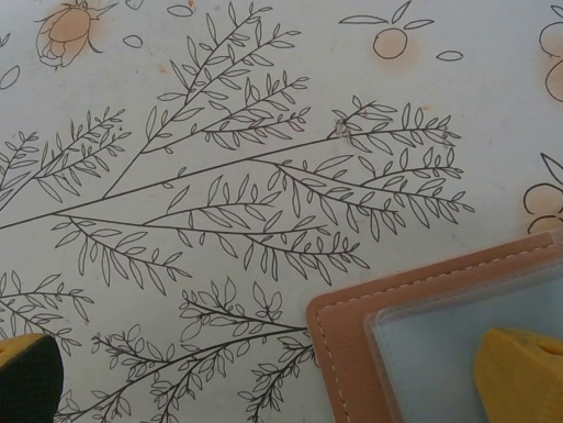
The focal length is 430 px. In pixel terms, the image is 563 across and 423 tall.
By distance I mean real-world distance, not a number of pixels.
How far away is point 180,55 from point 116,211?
0.046 meters

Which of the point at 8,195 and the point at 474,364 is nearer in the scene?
the point at 474,364

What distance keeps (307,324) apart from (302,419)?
0.89 inches

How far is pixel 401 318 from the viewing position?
0.338ft

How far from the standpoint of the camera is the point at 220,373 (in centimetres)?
11.0

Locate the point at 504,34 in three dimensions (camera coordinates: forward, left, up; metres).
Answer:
(0.105, -0.054, 0.043)

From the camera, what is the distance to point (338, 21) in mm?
110

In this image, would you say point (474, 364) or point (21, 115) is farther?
point (21, 115)

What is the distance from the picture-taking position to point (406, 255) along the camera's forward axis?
4.15 inches

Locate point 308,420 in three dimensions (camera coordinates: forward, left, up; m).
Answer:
(0.106, -0.006, -0.050)

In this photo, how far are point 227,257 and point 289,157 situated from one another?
0.098ft

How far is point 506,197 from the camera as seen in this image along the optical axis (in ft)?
0.339

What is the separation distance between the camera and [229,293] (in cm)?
11.0

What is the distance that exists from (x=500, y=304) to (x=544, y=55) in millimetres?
60

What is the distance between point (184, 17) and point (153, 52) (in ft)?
0.043

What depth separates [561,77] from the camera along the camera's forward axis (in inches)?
4.06

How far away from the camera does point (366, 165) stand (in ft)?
0.354

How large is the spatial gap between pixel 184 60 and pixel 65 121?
0.127ft

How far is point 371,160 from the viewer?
0.108 meters

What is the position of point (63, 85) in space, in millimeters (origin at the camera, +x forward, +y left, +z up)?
(119, 63, 36)
